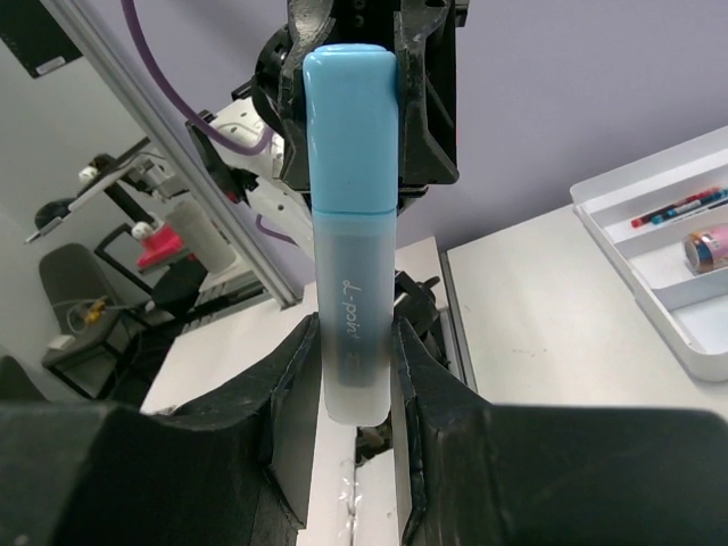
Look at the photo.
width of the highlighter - 2.2cm
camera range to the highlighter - 10.5cm
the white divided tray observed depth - 48.1cm
